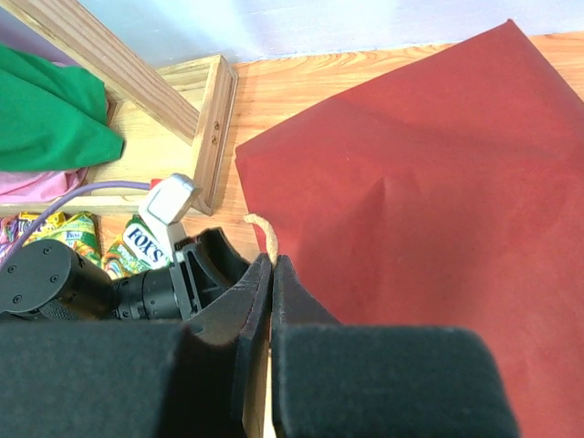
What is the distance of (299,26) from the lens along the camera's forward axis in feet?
1.561

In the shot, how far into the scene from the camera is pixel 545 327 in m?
0.311

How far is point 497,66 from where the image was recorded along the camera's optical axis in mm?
403

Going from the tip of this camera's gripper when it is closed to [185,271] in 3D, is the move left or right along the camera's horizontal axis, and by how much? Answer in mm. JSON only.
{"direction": "left", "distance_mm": 80}

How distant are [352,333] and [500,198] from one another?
1.259ft

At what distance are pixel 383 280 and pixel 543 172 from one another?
0.191m

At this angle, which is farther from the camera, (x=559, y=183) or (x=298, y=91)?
(x=298, y=91)

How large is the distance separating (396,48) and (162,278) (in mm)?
409

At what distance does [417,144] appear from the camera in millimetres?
409

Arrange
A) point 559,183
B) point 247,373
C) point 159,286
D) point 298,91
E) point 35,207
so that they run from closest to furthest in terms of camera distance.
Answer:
point 247,373 < point 159,286 < point 559,183 < point 298,91 < point 35,207

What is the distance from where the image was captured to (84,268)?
0.954 feet

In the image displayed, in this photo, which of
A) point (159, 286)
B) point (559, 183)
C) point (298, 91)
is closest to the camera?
point (159, 286)

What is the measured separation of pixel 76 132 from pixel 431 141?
546 mm

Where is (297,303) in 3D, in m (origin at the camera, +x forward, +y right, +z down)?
(0.091, 0.002, 0.022)

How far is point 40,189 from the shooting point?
1.857 feet

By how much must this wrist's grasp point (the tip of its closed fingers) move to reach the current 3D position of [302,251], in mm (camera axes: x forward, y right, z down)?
(285, 22, 23)

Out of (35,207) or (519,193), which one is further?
(35,207)

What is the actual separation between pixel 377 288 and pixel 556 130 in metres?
0.244

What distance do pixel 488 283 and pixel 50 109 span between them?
2.216 feet

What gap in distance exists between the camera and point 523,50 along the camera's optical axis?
0.395 m

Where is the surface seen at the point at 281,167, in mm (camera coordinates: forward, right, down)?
(478, -11, -66)

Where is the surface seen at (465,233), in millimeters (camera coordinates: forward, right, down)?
(360, 180, 17)

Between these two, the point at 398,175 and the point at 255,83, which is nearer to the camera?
the point at 398,175

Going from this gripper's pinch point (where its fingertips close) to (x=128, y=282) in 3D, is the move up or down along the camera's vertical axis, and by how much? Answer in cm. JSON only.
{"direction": "down", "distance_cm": 4.0}

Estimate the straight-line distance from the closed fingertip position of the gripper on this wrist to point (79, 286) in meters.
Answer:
0.213

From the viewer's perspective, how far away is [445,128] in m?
0.404

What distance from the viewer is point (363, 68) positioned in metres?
0.481
